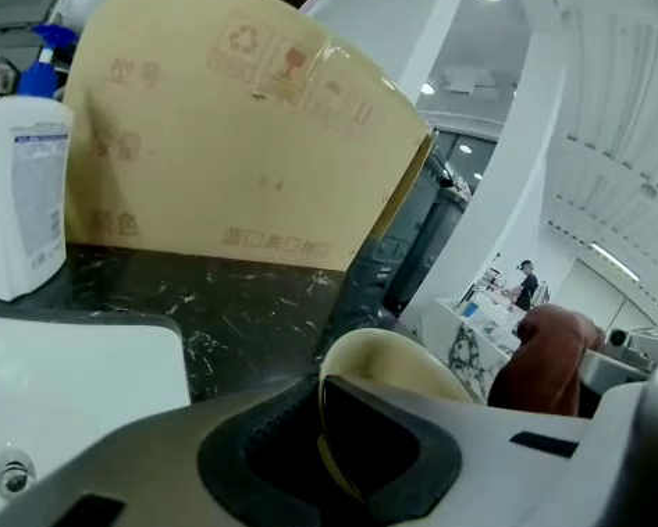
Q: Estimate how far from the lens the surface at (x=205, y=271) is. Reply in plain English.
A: 0.221 m, roughly.
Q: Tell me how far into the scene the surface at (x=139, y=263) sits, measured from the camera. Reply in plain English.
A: Around 0.180 m.
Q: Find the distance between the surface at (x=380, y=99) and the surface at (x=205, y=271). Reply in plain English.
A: Just about 0.342 m.
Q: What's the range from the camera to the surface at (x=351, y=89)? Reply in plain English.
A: I'd estimate 0.243 m.
